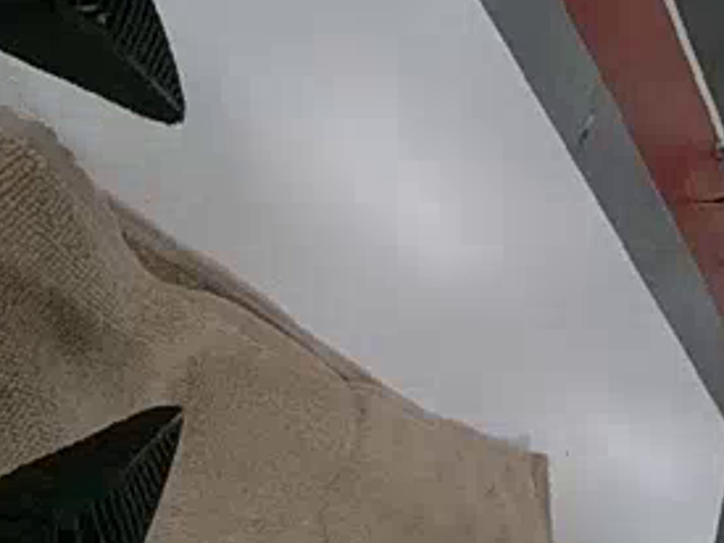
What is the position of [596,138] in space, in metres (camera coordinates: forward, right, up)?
(2.136, 0.910, 0.516)

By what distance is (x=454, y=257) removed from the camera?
0.38 metres

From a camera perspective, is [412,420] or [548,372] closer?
[412,420]

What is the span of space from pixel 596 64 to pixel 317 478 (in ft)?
7.53

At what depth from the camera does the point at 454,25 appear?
376mm

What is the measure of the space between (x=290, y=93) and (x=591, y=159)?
2.06m

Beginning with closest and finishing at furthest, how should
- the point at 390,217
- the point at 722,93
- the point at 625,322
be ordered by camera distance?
the point at 390,217, the point at 625,322, the point at 722,93

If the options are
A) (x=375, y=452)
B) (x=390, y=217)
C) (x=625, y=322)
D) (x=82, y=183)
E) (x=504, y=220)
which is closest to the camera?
(x=82, y=183)

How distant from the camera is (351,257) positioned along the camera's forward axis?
1.059 feet

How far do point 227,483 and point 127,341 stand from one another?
0.254 ft

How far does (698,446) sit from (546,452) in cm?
30.7

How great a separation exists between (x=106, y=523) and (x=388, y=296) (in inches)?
8.63

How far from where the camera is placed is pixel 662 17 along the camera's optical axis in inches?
102.93

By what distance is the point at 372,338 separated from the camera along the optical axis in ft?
1.09

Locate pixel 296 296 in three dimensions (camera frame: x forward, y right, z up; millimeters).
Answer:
(301, -34, -13)

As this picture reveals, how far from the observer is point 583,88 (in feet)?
6.85

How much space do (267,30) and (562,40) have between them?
2.01 metres

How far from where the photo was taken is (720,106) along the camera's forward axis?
3.06m

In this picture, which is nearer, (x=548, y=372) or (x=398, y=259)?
(x=398, y=259)

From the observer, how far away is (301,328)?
0.988 feet

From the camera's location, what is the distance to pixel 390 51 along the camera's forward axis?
13.46 inches

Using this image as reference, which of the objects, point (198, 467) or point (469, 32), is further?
point (469, 32)

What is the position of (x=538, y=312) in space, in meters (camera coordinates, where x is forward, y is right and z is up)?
(0.434, 0.137, -0.032)
